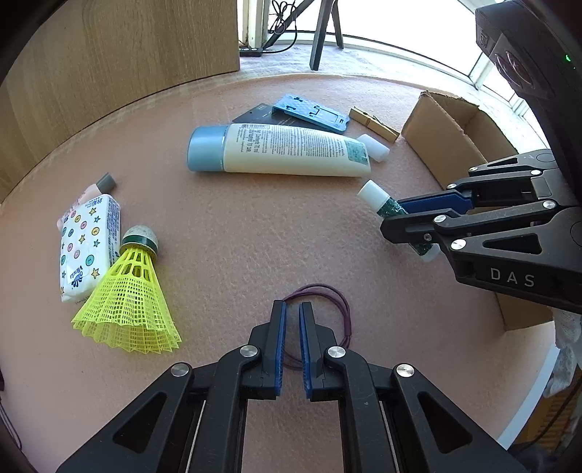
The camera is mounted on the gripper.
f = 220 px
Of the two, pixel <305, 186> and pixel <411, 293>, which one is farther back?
Given pixel <305, 186> and pixel <411, 293>, the farther one from the lens is pixel <305, 186>.
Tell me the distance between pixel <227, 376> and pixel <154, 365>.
The vector from pixel <227, 376> to pixel <154, 365> has a length of 8.6 cm.
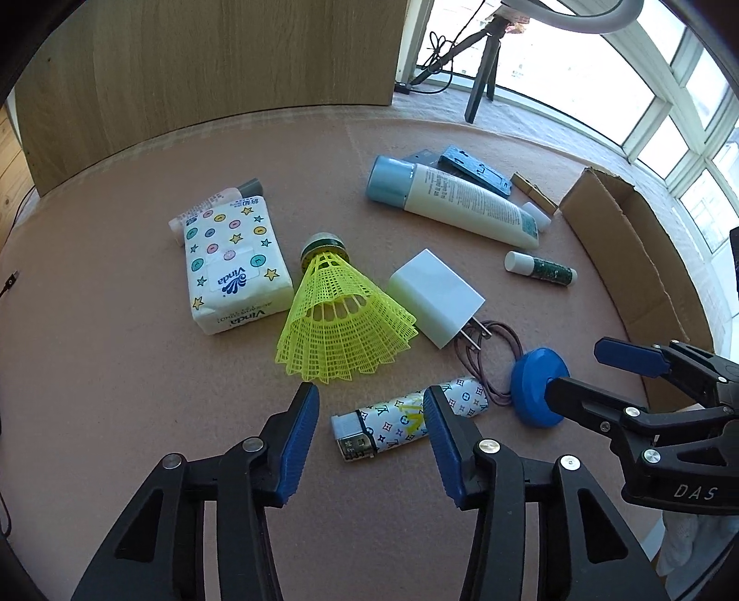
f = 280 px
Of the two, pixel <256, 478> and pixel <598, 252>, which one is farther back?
Given pixel <256, 478> and pixel <598, 252>, the farther one from the lens is pixel <598, 252>.
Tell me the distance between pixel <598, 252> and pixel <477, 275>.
The vector from pixel <598, 252> to pixel <477, 275> has a length of 15.8 cm.
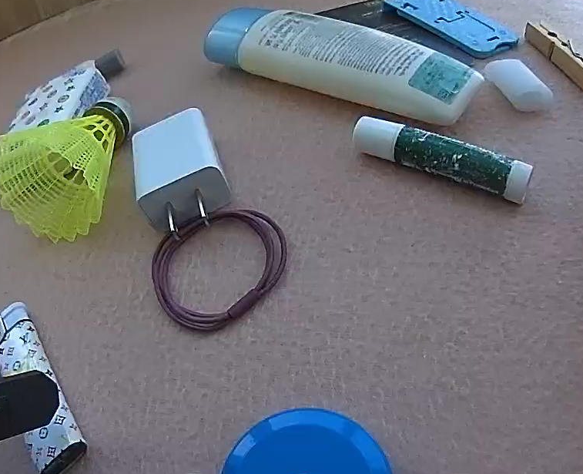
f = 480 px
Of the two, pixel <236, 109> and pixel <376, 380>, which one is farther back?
Given pixel <236, 109> and pixel <376, 380>, the farther one from the lens is pixel <236, 109>.
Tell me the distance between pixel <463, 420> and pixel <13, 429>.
The vector from pixel <463, 420> to pixel <13, 429> has a length of 14.0 cm.
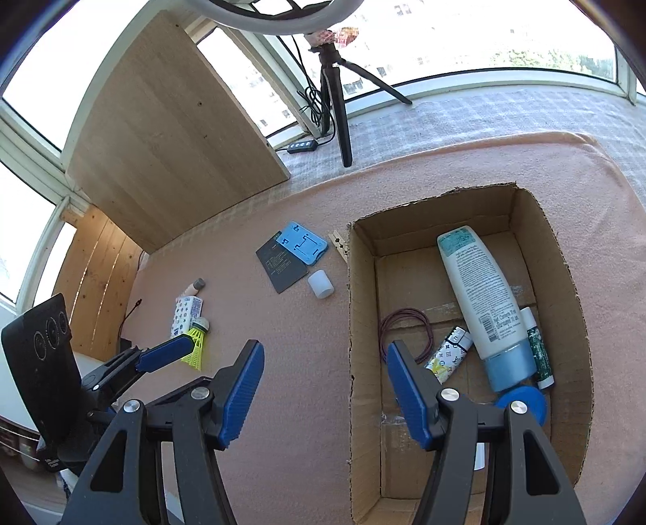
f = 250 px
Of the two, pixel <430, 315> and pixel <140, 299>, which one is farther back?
Given pixel <430, 315> and pixel <140, 299>, the farther one from the lens is pixel <140, 299>.
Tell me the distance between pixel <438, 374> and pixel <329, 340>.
The vector from pixel <438, 374> to pixel <329, 340> has a length of 11.8 cm.
